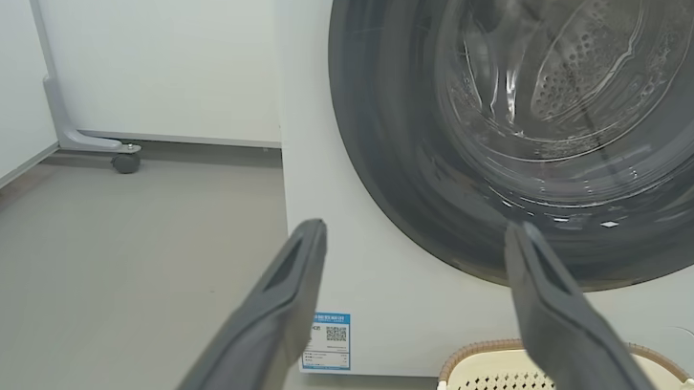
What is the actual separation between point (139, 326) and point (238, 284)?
15.7cm

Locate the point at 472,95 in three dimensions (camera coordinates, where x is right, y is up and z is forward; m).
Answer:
(0.125, 0.100, 0.456)

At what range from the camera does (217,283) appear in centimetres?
85.3

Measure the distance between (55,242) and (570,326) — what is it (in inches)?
42.39

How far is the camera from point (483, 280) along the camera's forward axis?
0.50m

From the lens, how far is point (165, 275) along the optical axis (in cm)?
87.8

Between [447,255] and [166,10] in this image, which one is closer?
[447,255]

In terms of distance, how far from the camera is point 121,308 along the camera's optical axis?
0.81m

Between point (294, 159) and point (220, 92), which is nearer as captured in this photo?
point (294, 159)

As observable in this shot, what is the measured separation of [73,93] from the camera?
1187 mm

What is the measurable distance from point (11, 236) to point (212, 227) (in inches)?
14.88

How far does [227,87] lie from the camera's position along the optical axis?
3.772ft

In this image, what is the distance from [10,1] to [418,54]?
0.98 m

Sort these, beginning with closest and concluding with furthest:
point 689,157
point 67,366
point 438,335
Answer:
point 689,157
point 438,335
point 67,366

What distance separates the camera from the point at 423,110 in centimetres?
43.7

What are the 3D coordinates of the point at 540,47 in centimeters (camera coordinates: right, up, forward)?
(18.7, 14.3, 43.2)

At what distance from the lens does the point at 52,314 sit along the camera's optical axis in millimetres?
802

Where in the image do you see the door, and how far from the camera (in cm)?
[395, 6], 37.8 cm
